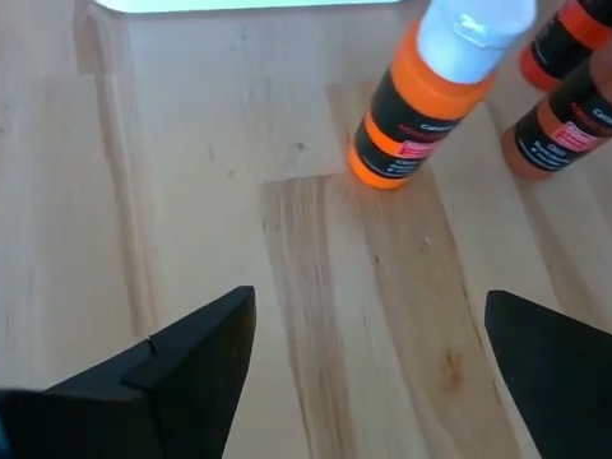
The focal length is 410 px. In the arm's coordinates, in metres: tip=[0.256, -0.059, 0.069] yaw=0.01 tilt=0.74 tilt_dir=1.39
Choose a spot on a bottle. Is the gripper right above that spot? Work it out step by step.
Bottle: at (437, 80)
Spot straight below the gripper: (331, 338)
Error right in the picture ≈ 0.019 m
Error up in the picture ≈ 0.066 m
Picture right, in the arm's axes = (cos(yaw), sin(yaw)) = (cos(0.01), sin(0.01)) = (1.000, 0.010)
Picture up, in the arm's axes = (-sin(yaw), cos(yaw)) = (-0.010, 1.000)
Move = error right × picture right + error up × picture up = 0.019 × (1.000, 0.010) + 0.066 × (-0.010, 1.000) = (0.018, 0.066) m
Goal = tip + move = (0.256, -0.059) + (0.018, 0.066) = (0.274, 0.007) m
Length of the move = √(0.018² + 0.066²) = 0.068 m
Lined up (within 0.02 m)? 0.068 ≥ 0.02, so no
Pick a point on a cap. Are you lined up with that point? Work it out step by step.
Cap: at (472, 29)
Spot straight below the gripper: (331, 338)
Error right in the picture ≈ 0.020 m
Error up in the picture ≈ 0.066 m
Picture right, in the arm's axes = (cos(yaw), sin(yaw)) = (cos(0.01), sin(0.01)) = (1.000, 0.010)
Picture up, in the arm's axes = (-sin(yaw), cos(yaw)) = (-0.010, 1.000)
Move = error right × picture right + error up × picture up = 0.020 × (1.000, 0.010) + 0.066 × (-0.010, 1.000) = (0.019, 0.066) m
Goal = tip + move = (0.256, -0.059) + (0.019, 0.066) = (0.275, 0.007) m
Length of the move = √(0.019² + 0.066²) = 0.069 m
Lined up (within 0.02 m)? 0.069 ≥ 0.02, so no
